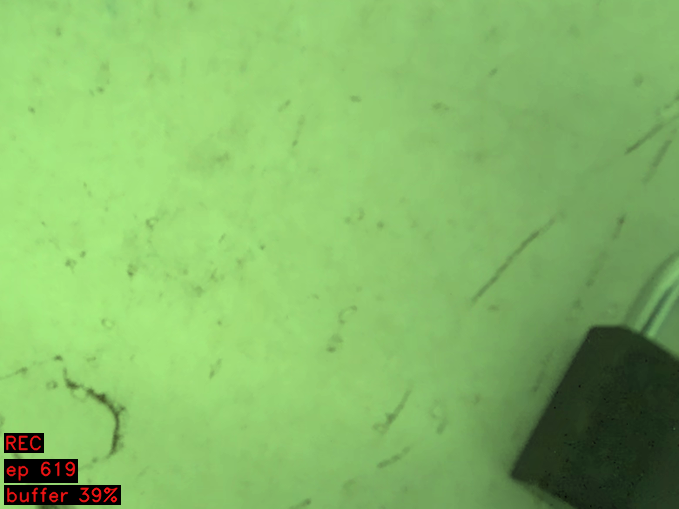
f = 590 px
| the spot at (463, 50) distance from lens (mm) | 122 |
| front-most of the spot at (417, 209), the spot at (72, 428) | spot at (72, 428) |
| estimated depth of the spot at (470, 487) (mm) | 110 |
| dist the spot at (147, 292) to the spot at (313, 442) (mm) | 38 |
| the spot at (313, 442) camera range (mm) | 104 |
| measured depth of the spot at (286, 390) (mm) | 104 |
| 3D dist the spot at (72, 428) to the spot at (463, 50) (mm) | 95 |
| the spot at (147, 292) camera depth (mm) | 100 |
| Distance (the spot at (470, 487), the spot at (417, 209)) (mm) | 47 |
